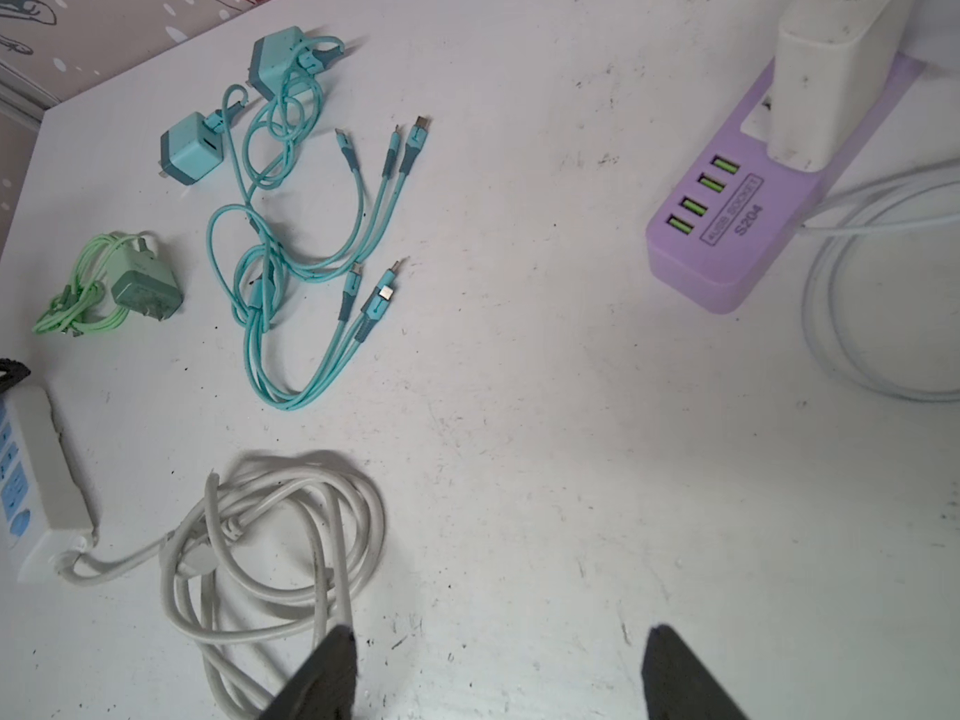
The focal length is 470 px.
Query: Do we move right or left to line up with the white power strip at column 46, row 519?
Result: My answer: left.
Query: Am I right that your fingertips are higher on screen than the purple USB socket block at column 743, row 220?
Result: No.
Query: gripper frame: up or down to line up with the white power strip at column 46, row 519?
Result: You'd move down.
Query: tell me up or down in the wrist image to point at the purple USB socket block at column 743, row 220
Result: Up, in the camera frame.
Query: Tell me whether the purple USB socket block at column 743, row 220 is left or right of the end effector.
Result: Right, as far as I can tell.
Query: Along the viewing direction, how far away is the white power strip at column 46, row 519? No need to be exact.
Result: Approximately 36 cm.
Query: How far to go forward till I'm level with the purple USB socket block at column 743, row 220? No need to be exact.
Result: It's 15 cm.
